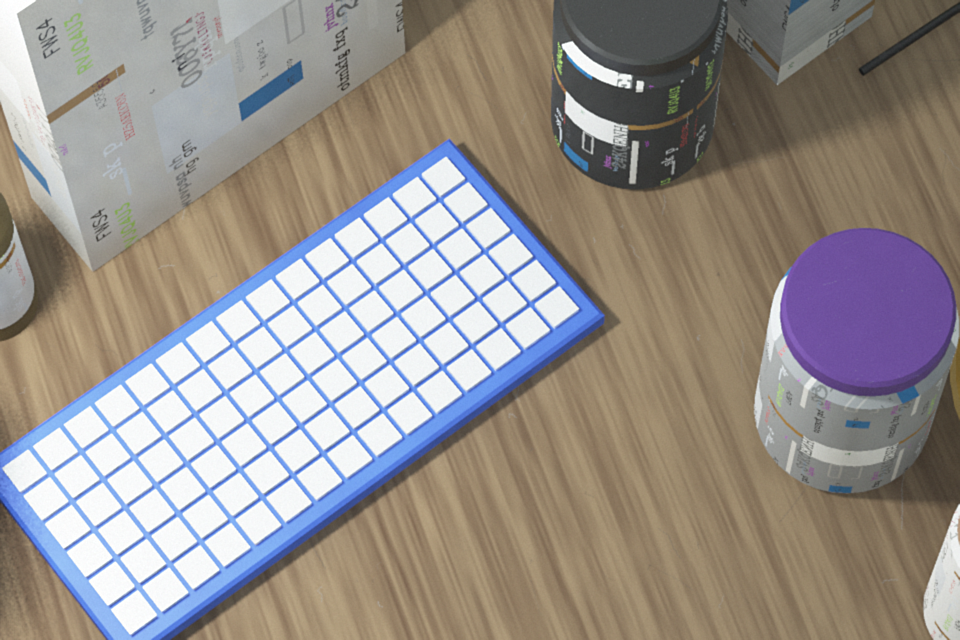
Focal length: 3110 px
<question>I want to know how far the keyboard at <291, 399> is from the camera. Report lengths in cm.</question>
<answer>158 cm</answer>
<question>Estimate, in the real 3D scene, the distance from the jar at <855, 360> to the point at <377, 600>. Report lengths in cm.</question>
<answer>27 cm</answer>
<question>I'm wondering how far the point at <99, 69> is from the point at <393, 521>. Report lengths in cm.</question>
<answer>28 cm</answer>
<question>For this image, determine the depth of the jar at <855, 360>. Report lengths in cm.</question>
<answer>145 cm</answer>
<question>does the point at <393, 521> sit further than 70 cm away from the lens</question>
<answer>yes</answer>
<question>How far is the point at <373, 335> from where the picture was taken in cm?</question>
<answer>159 cm</answer>
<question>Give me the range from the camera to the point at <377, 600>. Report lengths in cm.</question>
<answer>155 cm</answer>
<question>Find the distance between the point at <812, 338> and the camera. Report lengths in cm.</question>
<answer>145 cm</answer>
